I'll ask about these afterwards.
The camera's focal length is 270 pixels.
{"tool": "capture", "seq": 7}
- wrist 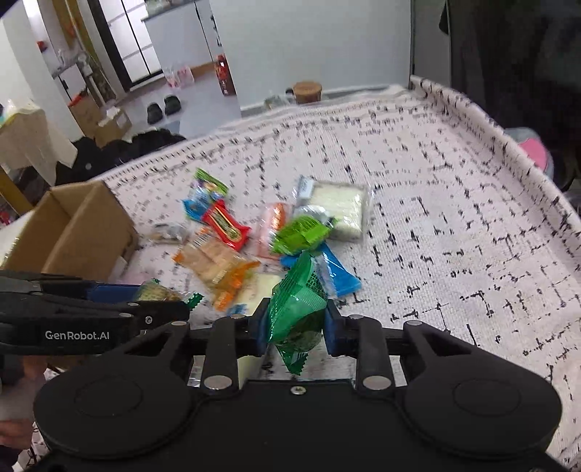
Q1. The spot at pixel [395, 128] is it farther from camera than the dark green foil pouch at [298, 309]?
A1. Yes.

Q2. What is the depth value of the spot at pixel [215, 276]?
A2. 203 millimetres.

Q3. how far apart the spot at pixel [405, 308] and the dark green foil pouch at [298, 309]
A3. 119 millimetres.

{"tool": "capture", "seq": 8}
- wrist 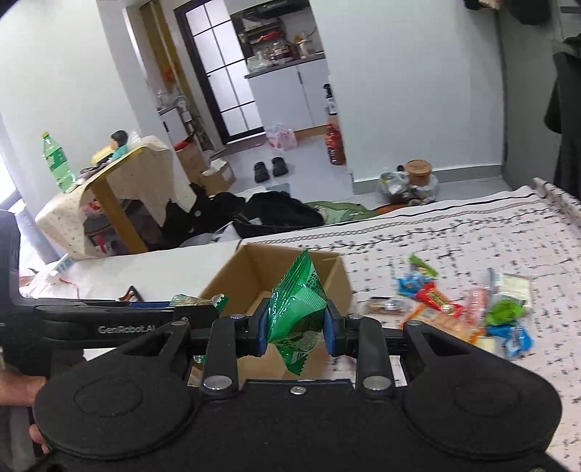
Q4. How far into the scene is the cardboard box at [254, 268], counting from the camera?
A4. 423 millimetres.

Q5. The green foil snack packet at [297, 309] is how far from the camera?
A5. 119 millimetres.

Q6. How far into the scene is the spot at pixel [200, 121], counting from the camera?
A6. 2918 millimetres.

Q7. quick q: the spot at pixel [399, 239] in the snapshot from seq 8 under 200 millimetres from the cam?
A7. No.

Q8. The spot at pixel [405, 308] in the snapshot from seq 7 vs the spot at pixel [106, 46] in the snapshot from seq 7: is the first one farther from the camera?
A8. No.

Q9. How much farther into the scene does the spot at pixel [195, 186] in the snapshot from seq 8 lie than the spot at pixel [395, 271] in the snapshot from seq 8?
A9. 1105 millimetres.

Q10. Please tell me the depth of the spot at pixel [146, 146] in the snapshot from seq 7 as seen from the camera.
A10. 969 millimetres.

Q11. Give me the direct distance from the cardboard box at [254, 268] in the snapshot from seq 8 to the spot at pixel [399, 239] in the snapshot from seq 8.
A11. 253 millimetres.

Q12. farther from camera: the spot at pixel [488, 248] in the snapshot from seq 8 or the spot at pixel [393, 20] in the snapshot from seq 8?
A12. The spot at pixel [393, 20] in the snapshot from seq 8.

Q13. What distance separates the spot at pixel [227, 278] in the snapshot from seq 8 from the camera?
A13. 375 millimetres.

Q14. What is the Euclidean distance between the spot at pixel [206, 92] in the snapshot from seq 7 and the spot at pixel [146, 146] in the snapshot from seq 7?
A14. 997 millimetres.

